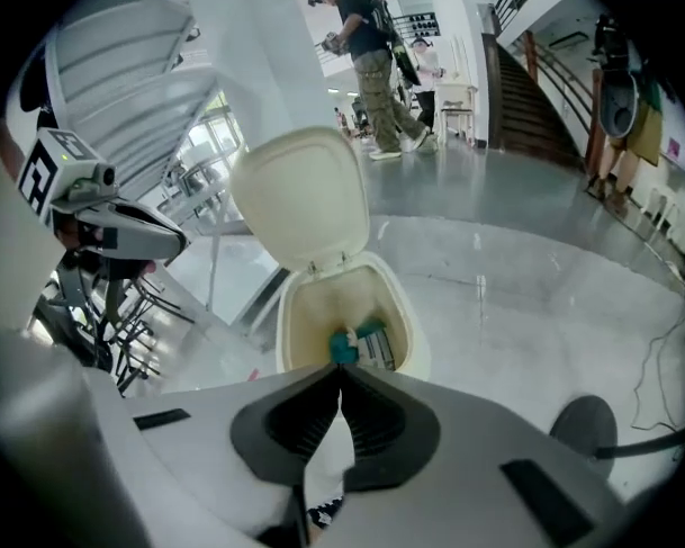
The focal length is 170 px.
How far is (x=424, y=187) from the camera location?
734 mm

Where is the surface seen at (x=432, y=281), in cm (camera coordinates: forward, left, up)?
(72.3, -41.5, -3.6)

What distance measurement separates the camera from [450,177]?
0.777 meters

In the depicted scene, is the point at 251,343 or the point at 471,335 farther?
the point at 251,343

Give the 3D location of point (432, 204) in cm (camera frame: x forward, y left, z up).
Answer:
(60.7, -36.4, 28.3)

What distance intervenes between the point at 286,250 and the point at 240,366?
67.7 cm

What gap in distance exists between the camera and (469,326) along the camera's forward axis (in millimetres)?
544

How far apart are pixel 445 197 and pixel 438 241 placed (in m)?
0.221

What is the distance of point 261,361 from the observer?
0.643m

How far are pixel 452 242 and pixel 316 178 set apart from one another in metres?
0.564

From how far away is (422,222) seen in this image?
572 millimetres

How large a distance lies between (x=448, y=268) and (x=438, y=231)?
192mm

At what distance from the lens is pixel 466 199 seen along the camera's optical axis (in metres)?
0.583

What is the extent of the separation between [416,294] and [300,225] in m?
0.610

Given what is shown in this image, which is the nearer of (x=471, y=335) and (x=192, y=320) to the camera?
(x=471, y=335)

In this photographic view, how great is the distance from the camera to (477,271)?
1.921 feet

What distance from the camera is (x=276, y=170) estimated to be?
208 mm

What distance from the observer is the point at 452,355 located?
19.81 inches

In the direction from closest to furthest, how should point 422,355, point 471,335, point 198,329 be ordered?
point 422,355
point 471,335
point 198,329

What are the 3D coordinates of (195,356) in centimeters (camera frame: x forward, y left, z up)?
(72.6, 84.6, -47.0)

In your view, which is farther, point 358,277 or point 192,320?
point 192,320

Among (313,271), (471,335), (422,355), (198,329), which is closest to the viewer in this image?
(422,355)

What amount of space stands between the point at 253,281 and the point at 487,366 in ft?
3.337
